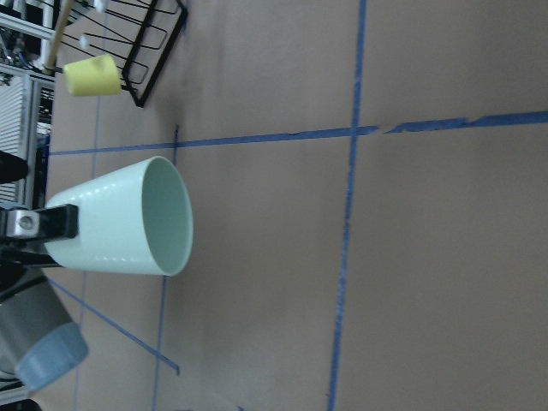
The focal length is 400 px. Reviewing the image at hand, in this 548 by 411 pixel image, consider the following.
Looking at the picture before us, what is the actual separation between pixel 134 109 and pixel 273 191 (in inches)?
19.48

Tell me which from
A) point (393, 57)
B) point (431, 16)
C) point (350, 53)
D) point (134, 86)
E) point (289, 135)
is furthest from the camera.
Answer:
point (134, 86)

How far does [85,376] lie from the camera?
39.02 inches

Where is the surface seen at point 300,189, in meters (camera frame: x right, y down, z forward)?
(0.034, -0.019, 0.519)

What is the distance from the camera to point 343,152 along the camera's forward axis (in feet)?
1.557

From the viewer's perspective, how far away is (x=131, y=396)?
81.3cm

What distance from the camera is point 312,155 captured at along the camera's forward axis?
0.508 m

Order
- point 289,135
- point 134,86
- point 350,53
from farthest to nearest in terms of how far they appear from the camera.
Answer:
point 134,86 > point 289,135 > point 350,53

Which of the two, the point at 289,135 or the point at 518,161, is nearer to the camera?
the point at 518,161

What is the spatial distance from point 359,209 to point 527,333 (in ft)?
0.648

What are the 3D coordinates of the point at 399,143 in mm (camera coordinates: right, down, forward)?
(133, -65, 424)

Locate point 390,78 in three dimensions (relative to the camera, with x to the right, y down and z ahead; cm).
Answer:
(12.7, -13.9, 43.6)

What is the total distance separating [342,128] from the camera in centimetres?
47.9

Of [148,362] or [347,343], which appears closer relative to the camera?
[347,343]

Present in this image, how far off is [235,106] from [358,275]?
1.101ft

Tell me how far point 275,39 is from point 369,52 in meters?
0.169

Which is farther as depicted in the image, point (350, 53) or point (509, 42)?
point (350, 53)

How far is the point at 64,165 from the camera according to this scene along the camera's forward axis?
3.921 ft

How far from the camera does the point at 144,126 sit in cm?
84.4

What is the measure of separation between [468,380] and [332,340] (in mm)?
154

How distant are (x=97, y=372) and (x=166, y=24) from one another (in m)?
0.806

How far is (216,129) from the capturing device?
0.661m

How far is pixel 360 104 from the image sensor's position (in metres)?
0.462
